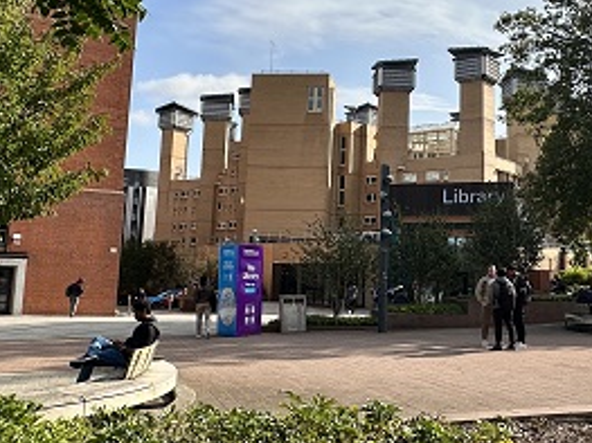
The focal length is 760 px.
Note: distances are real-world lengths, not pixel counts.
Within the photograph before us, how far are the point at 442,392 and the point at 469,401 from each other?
0.79 m

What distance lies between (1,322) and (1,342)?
10.6 m

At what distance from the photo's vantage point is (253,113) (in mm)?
69935

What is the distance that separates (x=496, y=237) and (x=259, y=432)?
2230cm

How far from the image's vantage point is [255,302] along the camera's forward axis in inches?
837

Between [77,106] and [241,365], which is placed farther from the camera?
[241,365]

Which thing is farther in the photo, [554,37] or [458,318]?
[554,37]

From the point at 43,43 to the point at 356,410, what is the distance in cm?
626

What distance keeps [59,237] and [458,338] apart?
833 inches

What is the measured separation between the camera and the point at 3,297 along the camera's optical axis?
111ft

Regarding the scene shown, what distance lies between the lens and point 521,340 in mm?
16396

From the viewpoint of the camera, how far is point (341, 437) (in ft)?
17.7

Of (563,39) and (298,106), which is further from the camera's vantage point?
(298,106)

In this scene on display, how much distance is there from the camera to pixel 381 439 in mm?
5536

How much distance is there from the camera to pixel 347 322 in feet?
73.4

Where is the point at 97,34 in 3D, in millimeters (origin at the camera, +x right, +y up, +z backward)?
(-1393, 1355, -5478)

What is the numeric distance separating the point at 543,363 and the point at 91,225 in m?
25.5

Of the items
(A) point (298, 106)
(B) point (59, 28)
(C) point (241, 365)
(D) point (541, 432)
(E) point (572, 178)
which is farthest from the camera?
(A) point (298, 106)

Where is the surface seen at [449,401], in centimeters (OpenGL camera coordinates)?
(193, -216, -958)

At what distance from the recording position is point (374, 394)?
10.2m

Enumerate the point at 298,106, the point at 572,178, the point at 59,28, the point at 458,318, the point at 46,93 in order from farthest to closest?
the point at 298,106 → the point at 572,178 → the point at 458,318 → the point at 46,93 → the point at 59,28

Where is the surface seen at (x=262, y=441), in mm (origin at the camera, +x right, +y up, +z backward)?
(-184, -1388, -5205)

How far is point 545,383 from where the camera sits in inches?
433
